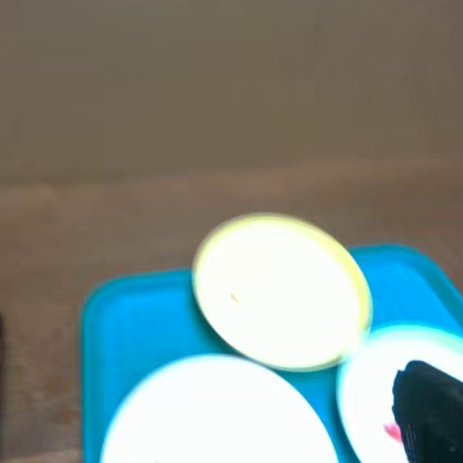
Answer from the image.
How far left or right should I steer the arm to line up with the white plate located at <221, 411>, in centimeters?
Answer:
2.8 centimeters to the right
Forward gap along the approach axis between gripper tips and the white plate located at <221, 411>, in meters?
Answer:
0.199 meters
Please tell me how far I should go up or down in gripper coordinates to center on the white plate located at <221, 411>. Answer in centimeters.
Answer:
24.3 centimeters down
